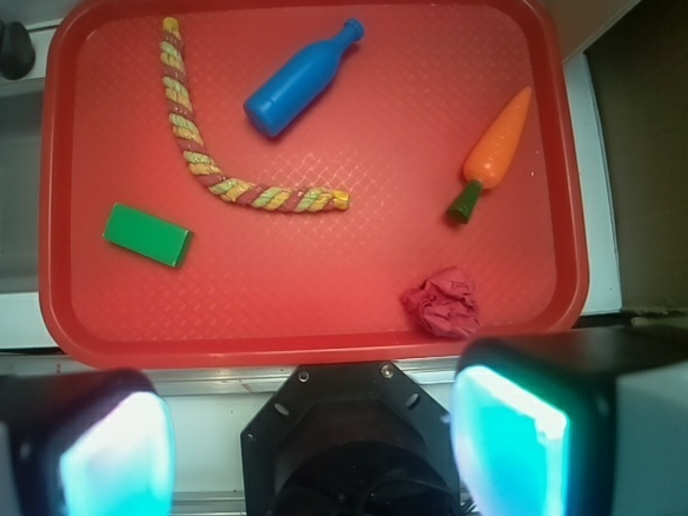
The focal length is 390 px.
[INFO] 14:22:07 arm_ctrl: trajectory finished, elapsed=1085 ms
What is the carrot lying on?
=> A red tray
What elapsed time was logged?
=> The logged elapsed time was 1085 ms.
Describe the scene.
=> A red tray holds a blue bottle, a toy carrot, a green block, a twisted multicoloured rope-like item and a crumpled reddish-pink ball. The items are spread apart with plenty of empty space between them. The gripper's two glowing fingers are visible at the bottom of the view.
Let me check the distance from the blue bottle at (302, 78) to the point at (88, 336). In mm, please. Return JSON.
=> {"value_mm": 246}
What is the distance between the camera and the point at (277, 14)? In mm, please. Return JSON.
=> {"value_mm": 308}
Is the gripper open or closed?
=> Open
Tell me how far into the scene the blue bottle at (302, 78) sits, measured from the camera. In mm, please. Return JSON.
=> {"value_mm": 274}
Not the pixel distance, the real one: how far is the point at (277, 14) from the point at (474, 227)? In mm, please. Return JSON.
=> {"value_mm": 234}
